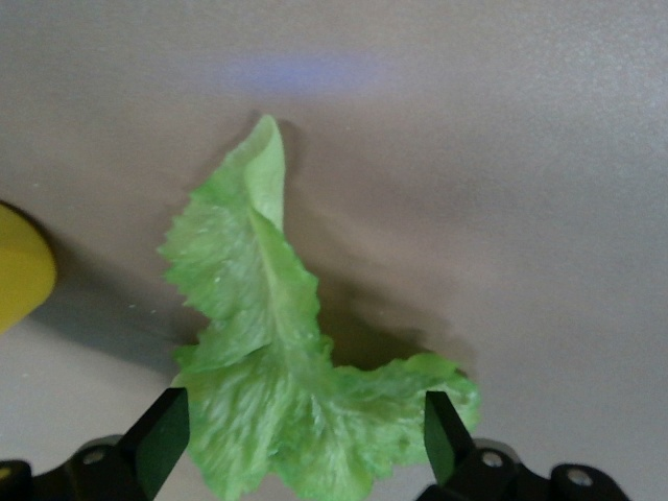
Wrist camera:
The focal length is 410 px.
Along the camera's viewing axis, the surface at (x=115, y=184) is 13 centimetres out.
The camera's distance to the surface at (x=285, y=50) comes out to 11 centimetres.
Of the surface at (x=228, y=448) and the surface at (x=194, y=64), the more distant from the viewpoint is the surface at (x=228, y=448).
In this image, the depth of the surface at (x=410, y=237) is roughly 13 centimetres.
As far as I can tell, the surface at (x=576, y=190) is 12 centimetres from the camera.
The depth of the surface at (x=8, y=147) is 13 centimetres.
